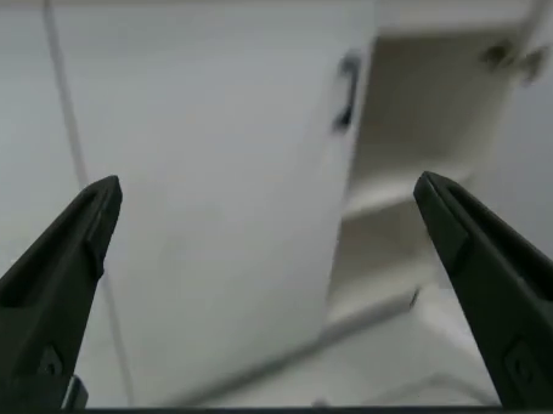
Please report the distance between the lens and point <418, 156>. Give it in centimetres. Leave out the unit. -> 93.3
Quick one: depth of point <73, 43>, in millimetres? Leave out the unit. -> 361
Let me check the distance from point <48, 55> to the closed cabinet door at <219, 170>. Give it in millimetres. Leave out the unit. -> 231
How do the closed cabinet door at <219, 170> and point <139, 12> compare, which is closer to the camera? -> point <139, 12>
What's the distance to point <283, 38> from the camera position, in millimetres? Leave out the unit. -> 474
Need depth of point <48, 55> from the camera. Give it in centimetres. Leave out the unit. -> 35.5
